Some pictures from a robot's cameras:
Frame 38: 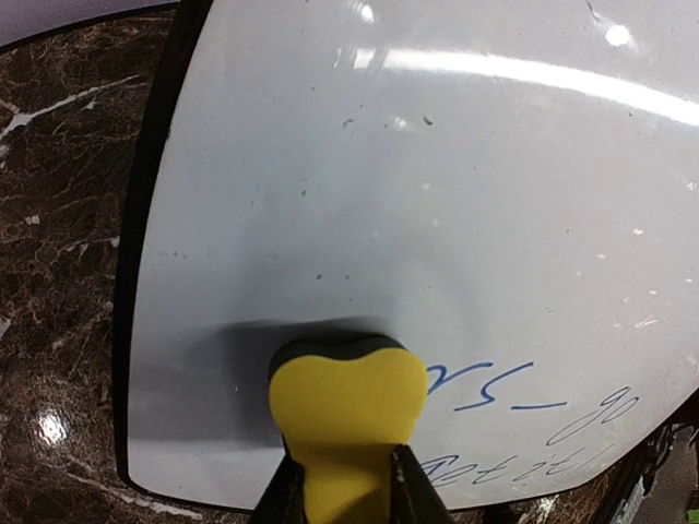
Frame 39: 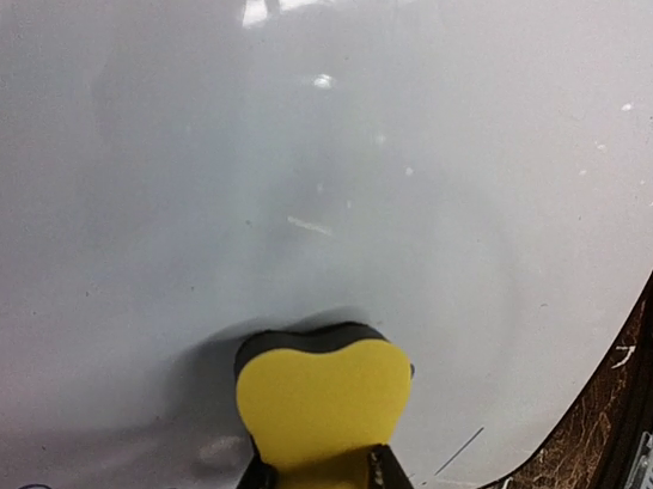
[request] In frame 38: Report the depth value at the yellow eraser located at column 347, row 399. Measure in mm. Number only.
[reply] 82
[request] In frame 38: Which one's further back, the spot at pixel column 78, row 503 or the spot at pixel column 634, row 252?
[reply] spot at pixel column 78, row 503
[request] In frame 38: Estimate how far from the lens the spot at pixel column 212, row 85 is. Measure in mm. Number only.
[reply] 60
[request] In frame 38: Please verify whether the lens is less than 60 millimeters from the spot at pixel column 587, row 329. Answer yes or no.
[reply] No.
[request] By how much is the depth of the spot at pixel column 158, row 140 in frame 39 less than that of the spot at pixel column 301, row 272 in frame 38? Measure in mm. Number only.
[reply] 23
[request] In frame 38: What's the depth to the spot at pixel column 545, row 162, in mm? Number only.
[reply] 77
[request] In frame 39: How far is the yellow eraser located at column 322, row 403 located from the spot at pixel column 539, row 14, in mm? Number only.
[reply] 98
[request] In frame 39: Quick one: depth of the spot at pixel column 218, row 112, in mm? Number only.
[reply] 65
